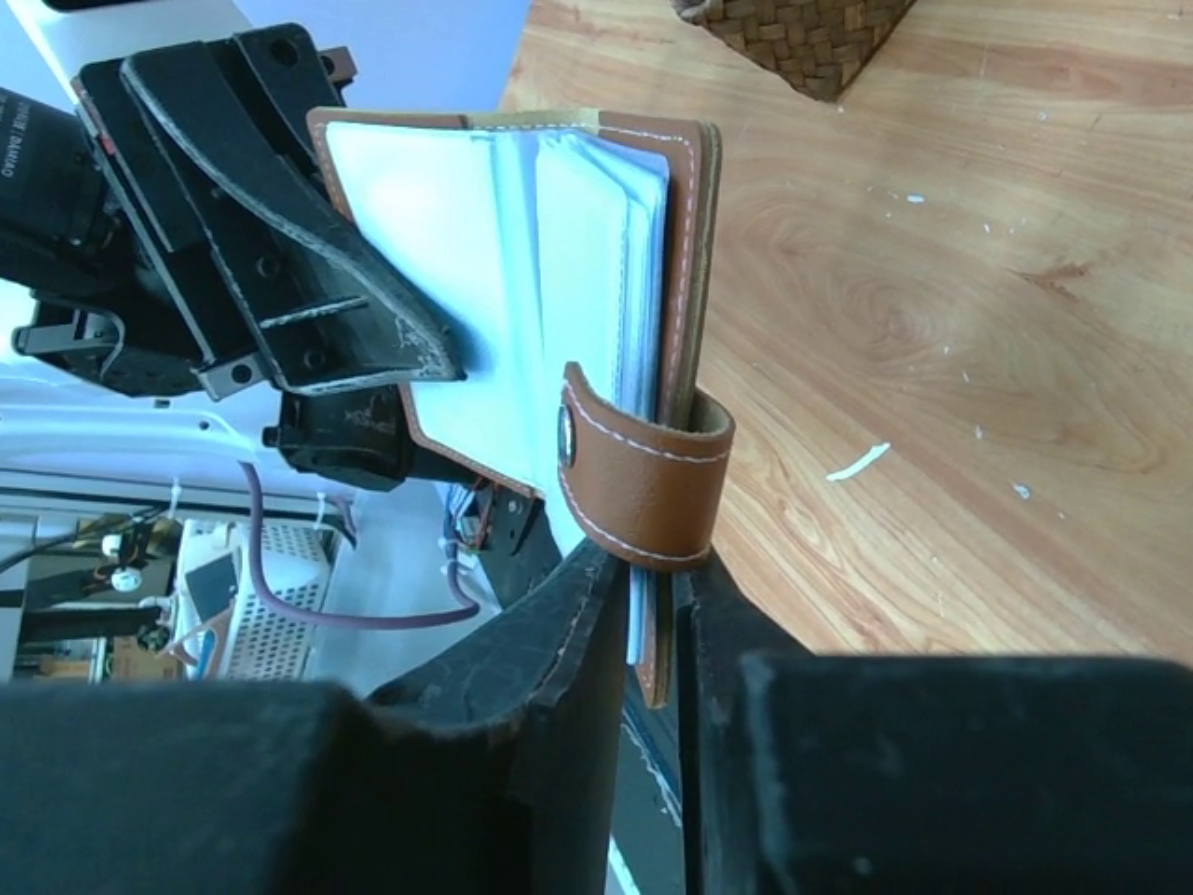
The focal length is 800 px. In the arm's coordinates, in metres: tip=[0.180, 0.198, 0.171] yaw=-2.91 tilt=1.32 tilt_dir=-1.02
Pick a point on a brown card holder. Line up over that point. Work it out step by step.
Brown card holder: at (642, 470)
Going straight down, the gripper lands at: (1071, 592)
Offset right in the picture ≈ 0.024 m (measured in the arm's xy plane; from this camera angle, the point appears left of the landing spot)
Offset up in the picture ≈ 0.005 m
Picture right, in the arm's axes = (cos(yaw), sin(yaw)) = (cos(-2.91), sin(-2.91)) = (-0.973, -0.230)
Picture up, in the arm's axes = (-sin(yaw), cos(yaw)) = (0.230, -0.973)
Move = offset right · picture right + offset up · picture up = 0.024 · (-0.973, -0.230) + 0.005 · (0.230, -0.973) = (-0.022, -0.010) m
Goal = tip + move = (0.180, 0.198) + (-0.022, -0.010) = (0.158, 0.188) m
Length of the move = √((-0.022)² + (-0.010)²) = 0.024 m
Lined up before moving (within 0.02 m)? 0.024 ≥ 0.02, so no
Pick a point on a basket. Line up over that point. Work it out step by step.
Basket: at (813, 38)
Going straight down, the gripper lands at: (1071, 592)
Offset right in the picture ≈ -0.057 m
Offset up in the picture ≈ 0.228 m
Picture right, in the arm's axes = (cos(yaw), sin(yaw)) = (cos(-2.91), sin(-2.91)) = (-0.973, -0.230)
Picture up, in the arm's axes = (-sin(yaw), cos(yaw)) = (0.230, -0.973)
Move = offset right · picture right + offset up · picture up = -0.057 · (-0.973, -0.230) + 0.228 · (0.230, -0.973) = (0.108, -0.209) m
Goal = tip + move = (0.180, 0.198) + (0.108, -0.209) = (0.288, -0.011) m
Length of the move = √(0.108² + (-0.209)²) = 0.235 m
Lined up before moving (within 0.02 m)? 0.235 ≥ 0.02, so no
